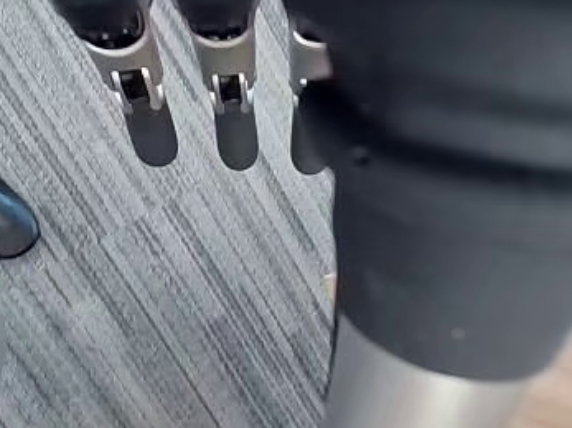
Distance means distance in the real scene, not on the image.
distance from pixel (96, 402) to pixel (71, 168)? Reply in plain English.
Pixel (96, 402) and pixel (71, 168) are 10 inches apart.
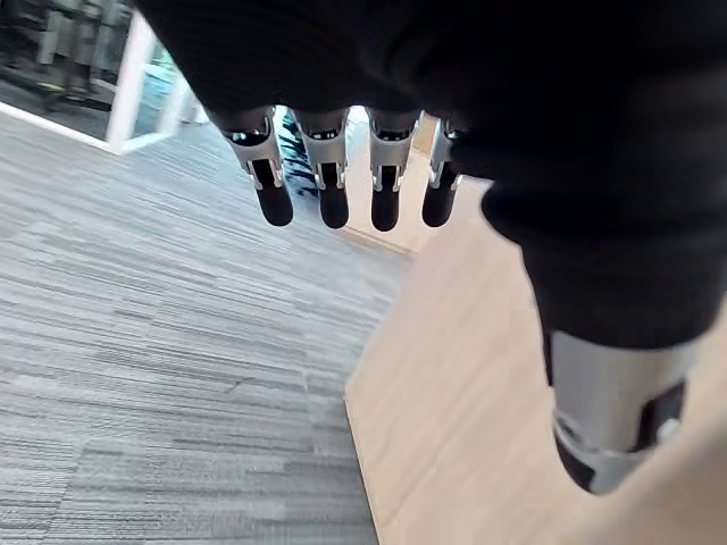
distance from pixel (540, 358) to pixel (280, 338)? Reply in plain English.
Pixel (540, 358) and pixel (280, 338) are 38 inches apart.
